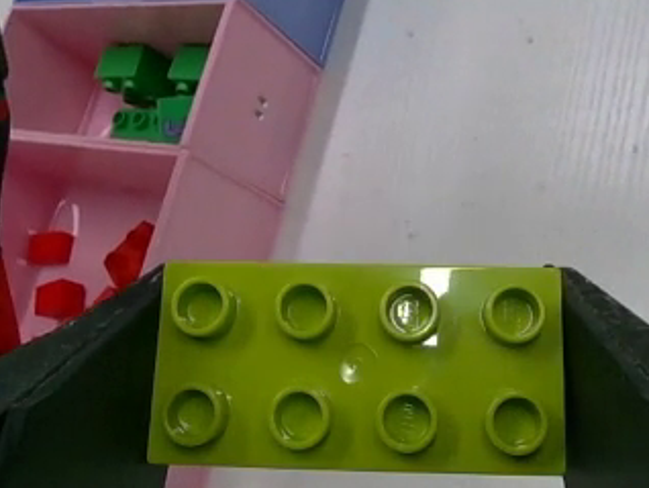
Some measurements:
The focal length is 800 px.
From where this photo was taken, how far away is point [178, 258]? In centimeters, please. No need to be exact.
34 cm
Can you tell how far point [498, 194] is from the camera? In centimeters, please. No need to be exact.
34 cm
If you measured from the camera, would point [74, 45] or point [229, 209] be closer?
Point [229, 209]
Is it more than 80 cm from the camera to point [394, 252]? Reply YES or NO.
NO
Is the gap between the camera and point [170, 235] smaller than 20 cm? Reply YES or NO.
NO
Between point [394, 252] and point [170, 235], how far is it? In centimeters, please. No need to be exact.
10 cm
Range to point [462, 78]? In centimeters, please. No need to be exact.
37 cm
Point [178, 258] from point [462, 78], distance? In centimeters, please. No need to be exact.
15 cm
